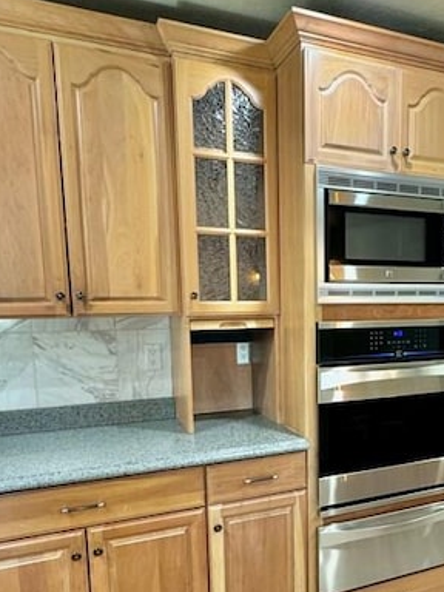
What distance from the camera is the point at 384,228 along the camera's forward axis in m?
2.15

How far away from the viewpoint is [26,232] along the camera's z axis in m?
2.15

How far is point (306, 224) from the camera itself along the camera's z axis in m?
2.06

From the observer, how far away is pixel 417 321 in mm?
2172

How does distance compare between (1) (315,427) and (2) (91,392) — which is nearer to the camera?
(1) (315,427)

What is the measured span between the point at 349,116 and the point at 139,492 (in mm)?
1565

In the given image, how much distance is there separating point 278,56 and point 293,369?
3.97 feet

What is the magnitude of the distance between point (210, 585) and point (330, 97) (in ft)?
6.11

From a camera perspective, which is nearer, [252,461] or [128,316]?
[252,461]

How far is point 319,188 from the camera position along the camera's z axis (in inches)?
81.3

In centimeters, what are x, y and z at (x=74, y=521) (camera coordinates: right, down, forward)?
(-47, 75, 184)

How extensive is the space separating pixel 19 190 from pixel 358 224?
122 centimetres

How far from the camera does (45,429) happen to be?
242cm

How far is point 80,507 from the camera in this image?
1846mm

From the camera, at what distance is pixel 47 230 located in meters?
2.17

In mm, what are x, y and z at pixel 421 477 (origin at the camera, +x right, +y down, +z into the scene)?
(865, 788, 2176)

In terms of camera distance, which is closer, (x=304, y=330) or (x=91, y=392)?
(x=304, y=330)

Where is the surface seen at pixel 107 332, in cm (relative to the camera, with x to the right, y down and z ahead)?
(-47, 18, 254)

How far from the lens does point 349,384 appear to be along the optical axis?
6.81ft

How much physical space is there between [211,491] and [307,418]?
451 millimetres

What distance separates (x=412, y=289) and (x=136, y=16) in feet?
5.05
